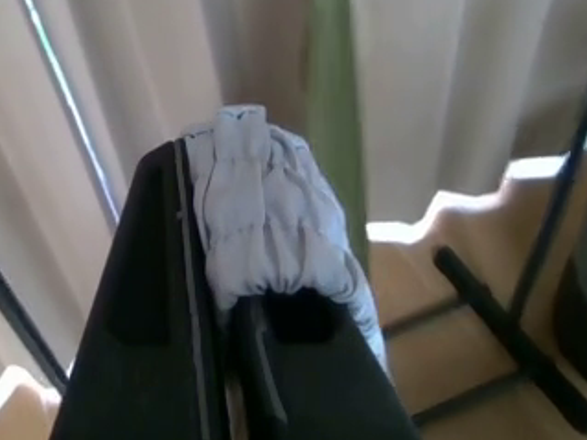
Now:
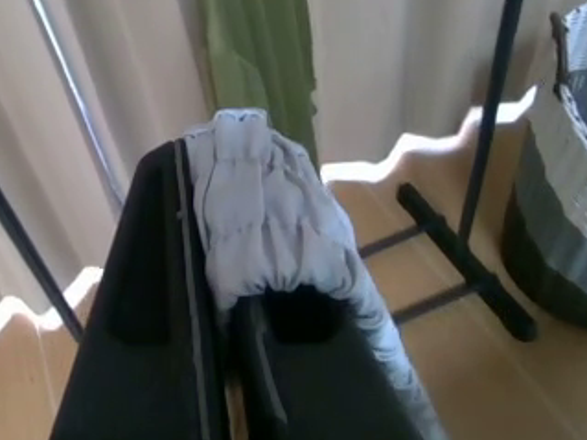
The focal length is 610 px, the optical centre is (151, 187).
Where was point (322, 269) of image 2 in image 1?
on the gripper
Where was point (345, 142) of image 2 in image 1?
[380, 202]
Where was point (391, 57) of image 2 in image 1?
[434, 116]
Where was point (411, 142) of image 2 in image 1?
[447, 200]
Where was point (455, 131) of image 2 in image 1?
[495, 188]
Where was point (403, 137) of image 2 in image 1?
[439, 194]
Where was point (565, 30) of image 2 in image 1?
out of view
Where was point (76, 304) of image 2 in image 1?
hidden
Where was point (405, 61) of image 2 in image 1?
[450, 120]
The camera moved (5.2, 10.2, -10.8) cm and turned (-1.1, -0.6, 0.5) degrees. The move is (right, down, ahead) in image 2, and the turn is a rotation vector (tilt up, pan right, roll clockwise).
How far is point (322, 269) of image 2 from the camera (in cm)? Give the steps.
Match in image 1: it moves with the camera, so can't triangulate
Depth ≈ 7.9 cm
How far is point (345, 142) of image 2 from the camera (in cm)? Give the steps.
Match in image 1: (380, 202)
Lens distortion: small
With the camera's turn undone = (380, 202) rotated by (1.1, 0.6, -0.5) degrees = (387, 188)
Shift in y = 188 - 142 = 46 px
Pixels from centre = 188 - 187 = 1 px
Depth = (focal length × move down - pixels from centre × move ahead) / shift = (610 × 10.2 - 1 × (-10.8)) / 46 = (6222 - (-10.8)) / 46 = 6232.8 / 46 = 135.5 cm
